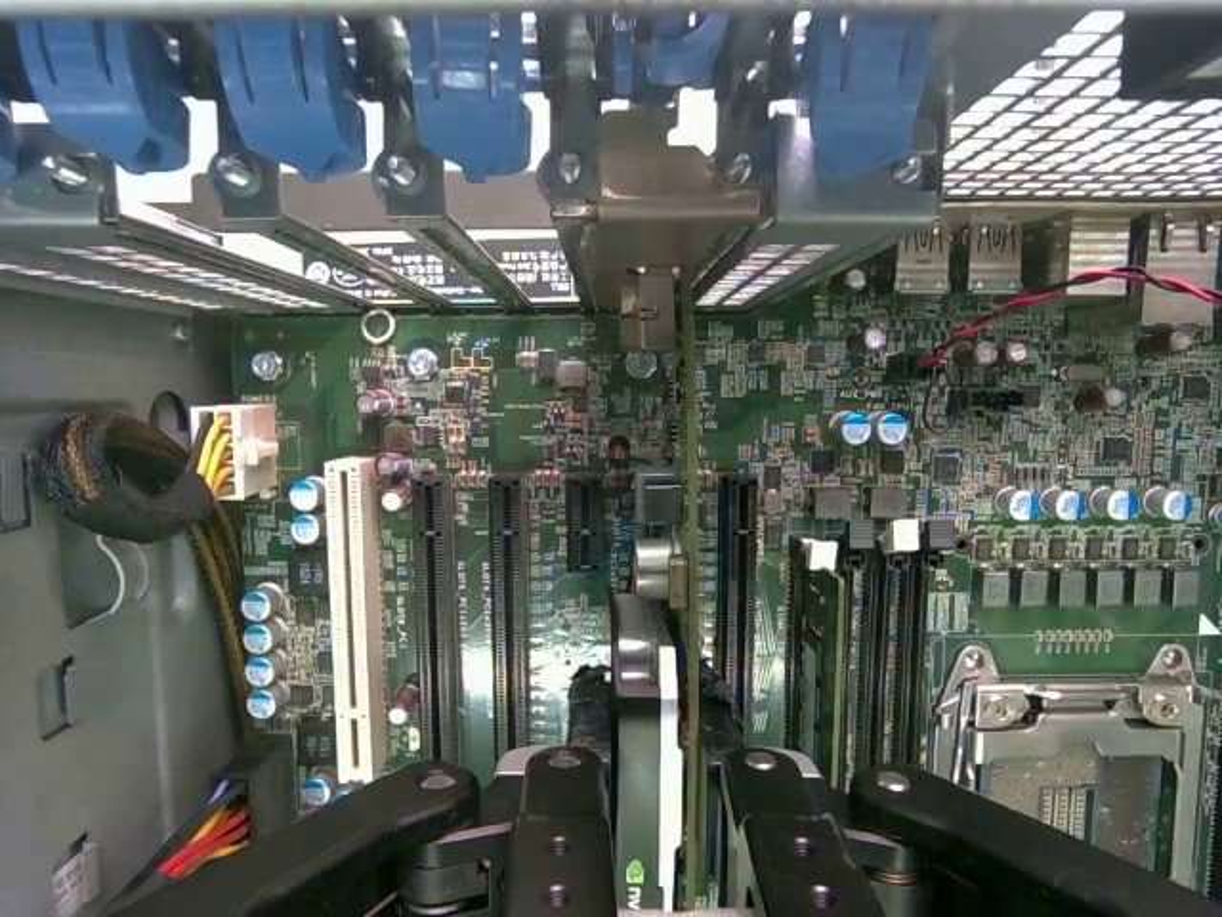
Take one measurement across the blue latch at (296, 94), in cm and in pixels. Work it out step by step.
Physical size ~ 1.3 cm
Edge pixels: (229, 108), (355, 82)
Size in the image = sqrt((355 - 229)**2 + (108 - 82)**2) = 129 px
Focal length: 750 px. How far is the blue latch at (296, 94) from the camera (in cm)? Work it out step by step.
Distance from the camera = focal length * physical size / size in the image = 750 * 1.3 / 129 = 7.6 cm
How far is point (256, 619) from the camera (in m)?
0.20
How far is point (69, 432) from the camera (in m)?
0.14
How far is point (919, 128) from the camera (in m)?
0.09
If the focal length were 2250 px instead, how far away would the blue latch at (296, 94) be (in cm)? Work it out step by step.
Distance from the camera = focal length * physical size / size in the image = 2250 * 1.3 / 129 = 22.7 cm
